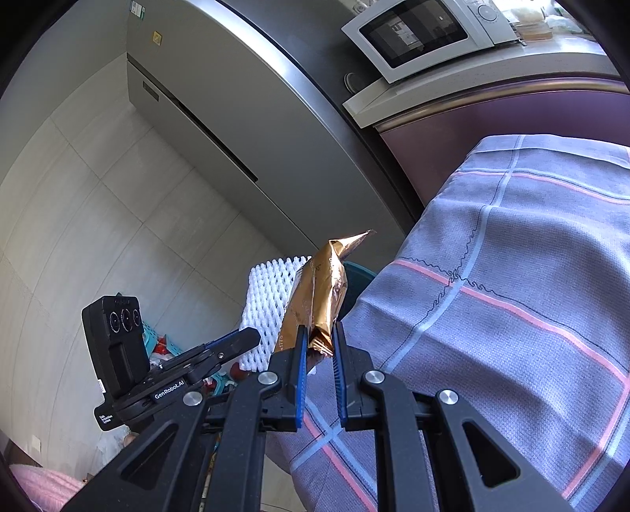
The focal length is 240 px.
Q1. How much distance separates the camera from the point at (385, 258)?
A: 434 mm
B: 619 mm
C: 881 mm
D: 305 mm
A1. C

Q2. Compute the depth of the point at (381, 255) in camera coordinates.
A: 368 mm
B: 880 mm
C: 569 mm
A2. B

Q3. Range to the gold foil snack wrapper @ (319, 292)?
A: 229 mm
B: 115 mm
A3. B

Q4. How far off is the teal basket @ (157, 343) from whoever took this picture?
A: 973 mm
B: 490 mm
A4. A

Q5. Straight-line distance, the teal basket @ (157, 343) to the gold foil snack wrapper @ (319, 292)?
A: 822 mm
B: 1795 mm
C: 1215 mm
D: 557 mm
A5. C

Q6. ok so the point at (505, 237) and the point at (407, 395), which one is further away from the camera in this shot
A: the point at (407, 395)
B: the point at (505, 237)
A6. B

Q7. From where the camera stands, is the point at (181, 331) or the point at (373, 360) closer?
A: the point at (373, 360)
B: the point at (181, 331)
A7. A

